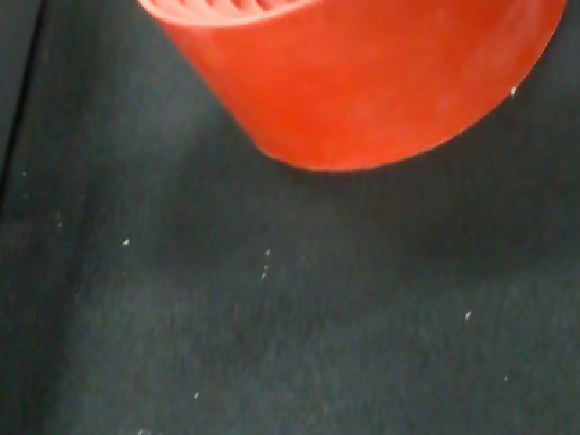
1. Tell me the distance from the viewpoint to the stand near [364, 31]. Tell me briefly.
Looks like 16.3 cm.
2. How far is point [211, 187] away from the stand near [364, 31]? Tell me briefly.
It comes to 7.1 cm.
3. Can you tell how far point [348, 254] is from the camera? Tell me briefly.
18.4 cm or so.
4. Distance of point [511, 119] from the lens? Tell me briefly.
Its depth is about 18.3 cm.
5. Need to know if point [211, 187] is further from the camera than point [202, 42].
Yep
